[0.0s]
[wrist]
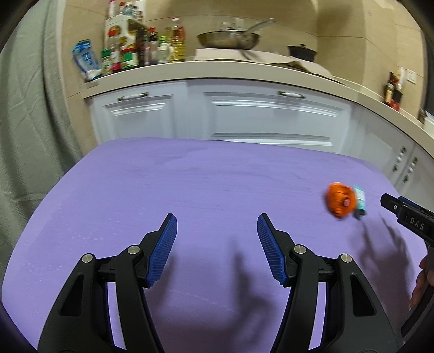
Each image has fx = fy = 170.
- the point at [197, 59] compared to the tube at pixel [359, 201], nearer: The tube at pixel [359, 201]
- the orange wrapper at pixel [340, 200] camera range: 19 cm
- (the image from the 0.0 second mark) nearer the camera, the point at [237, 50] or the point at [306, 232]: The point at [306, 232]
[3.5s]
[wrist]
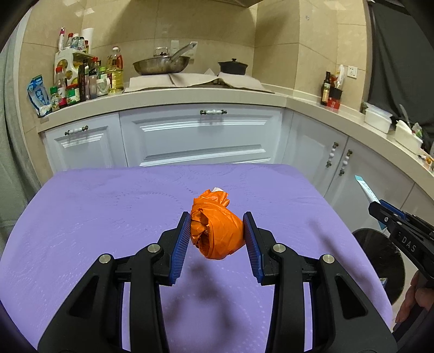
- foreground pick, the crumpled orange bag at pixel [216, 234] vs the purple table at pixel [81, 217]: The crumpled orange bag
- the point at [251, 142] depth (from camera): 86 cm
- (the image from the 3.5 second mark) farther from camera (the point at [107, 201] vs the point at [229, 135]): The point at [229, 135]
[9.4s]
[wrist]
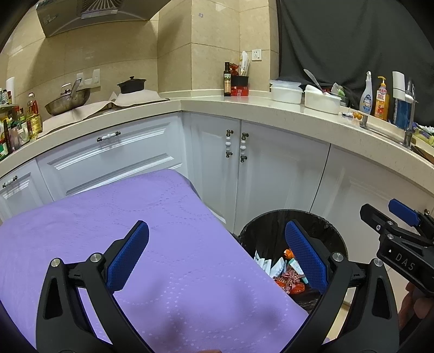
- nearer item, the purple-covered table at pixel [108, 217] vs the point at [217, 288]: The point at [217, 288]
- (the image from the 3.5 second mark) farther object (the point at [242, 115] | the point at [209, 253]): The point at [242, 115]
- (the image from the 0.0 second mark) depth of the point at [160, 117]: 57 cm
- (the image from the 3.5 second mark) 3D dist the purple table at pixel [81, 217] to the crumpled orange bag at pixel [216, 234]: 31 cm
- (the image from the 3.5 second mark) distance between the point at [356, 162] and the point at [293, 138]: 39 cm
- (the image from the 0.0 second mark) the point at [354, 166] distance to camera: 30 cm
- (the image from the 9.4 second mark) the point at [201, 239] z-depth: 27 cm
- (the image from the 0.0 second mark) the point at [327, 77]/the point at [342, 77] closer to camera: The point at [327, 77]
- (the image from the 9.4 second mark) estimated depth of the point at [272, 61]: 92 cm
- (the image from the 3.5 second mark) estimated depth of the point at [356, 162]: 50 cm
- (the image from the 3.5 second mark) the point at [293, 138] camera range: 82 cm
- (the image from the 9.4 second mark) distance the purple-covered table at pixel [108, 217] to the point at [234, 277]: 28 cm
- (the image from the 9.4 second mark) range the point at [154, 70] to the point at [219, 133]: 96 cm
